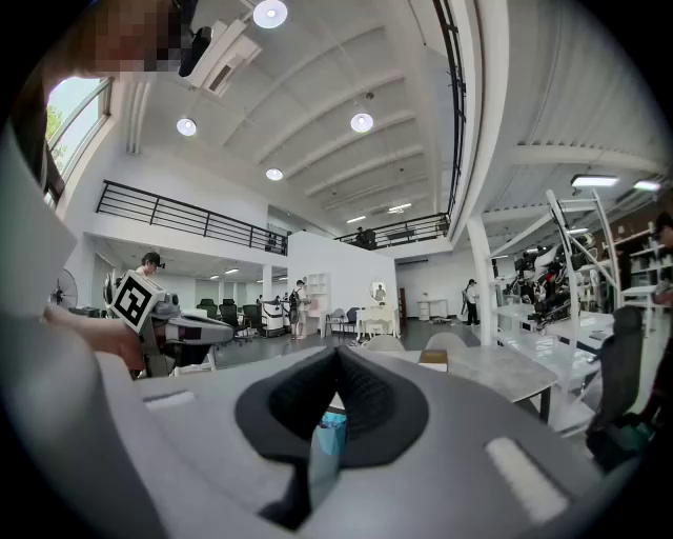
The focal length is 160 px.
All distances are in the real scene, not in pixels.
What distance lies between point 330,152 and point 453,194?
14.374 feet

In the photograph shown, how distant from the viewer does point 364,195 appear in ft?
23.405

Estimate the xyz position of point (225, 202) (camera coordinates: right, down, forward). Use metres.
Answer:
(-3.777, -2.247, 4.540)

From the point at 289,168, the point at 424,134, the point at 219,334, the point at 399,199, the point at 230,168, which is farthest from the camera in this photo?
the point at 399,199

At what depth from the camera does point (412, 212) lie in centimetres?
723.9

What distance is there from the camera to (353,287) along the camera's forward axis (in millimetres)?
4643

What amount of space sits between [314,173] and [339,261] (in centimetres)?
415.6

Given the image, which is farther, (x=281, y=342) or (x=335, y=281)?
(x=335, y=281)

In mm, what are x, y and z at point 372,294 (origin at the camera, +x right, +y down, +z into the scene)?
(1013, 716, 4327)

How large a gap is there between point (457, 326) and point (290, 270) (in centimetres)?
610.6

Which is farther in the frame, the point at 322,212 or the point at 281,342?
the point at 322,212

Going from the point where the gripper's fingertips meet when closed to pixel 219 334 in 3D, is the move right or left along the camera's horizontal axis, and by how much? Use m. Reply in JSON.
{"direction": "left", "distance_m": 0.167}

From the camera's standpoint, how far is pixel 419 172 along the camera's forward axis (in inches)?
226.38

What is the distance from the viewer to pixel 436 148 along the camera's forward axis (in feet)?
11.886

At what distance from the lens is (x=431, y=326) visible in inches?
178.60

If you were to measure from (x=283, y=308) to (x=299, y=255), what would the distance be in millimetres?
2061

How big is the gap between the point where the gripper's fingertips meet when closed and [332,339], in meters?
4.523

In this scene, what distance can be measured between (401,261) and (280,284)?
5206 millimetres

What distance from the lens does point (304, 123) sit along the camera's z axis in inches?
155.96

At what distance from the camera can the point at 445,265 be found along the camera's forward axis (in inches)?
213.47

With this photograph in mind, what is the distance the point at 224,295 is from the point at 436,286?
8.776 meters

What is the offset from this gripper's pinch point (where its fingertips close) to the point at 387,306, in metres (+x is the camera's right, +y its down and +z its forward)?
(1.317, 0.930, 3.801)

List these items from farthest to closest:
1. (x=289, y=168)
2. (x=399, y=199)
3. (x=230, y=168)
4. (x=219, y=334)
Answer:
(x=399, y=199) → (x=289, y=168) → (x=230, y=168) → (x=219, y=334)

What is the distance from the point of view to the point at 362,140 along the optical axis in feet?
15.516

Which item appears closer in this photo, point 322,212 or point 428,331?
point 428,331

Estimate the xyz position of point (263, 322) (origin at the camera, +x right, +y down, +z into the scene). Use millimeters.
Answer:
(-2257, 1673, 4520)

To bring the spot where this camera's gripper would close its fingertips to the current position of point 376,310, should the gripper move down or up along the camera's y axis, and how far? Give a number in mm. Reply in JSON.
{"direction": "down", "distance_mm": 1025}
